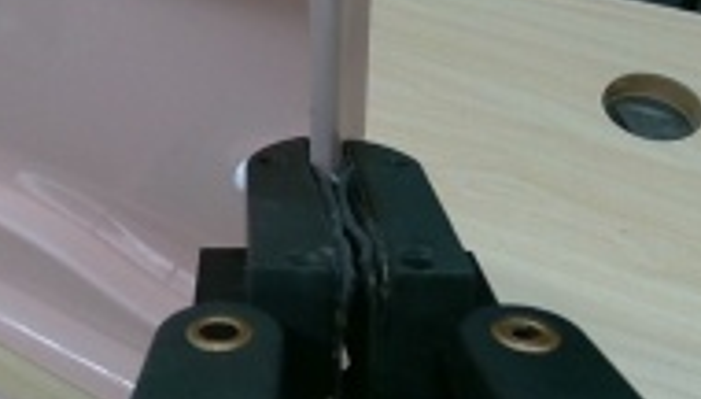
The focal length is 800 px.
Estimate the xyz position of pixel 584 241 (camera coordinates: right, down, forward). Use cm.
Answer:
(10.5, 1.9, 38.3)

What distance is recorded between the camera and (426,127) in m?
0.43

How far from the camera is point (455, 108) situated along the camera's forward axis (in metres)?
0.44

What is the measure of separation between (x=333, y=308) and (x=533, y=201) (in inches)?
13.02

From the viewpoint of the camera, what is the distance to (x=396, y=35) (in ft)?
1.56

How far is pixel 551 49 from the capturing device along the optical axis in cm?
46.4

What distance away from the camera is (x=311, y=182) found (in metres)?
0.10

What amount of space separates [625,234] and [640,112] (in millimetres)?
87

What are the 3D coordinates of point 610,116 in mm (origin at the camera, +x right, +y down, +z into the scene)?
(135, -44, 437)

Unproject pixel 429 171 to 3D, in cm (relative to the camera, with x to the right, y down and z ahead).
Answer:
(3.8, -1.4, 41.0)

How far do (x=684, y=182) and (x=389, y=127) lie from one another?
14.4 centimetres

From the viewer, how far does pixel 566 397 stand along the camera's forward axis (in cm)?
6.6

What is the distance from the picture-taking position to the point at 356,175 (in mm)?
103

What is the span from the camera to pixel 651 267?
37.5 cm

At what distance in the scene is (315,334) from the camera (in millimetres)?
80

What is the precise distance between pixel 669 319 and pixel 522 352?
12.33 inches
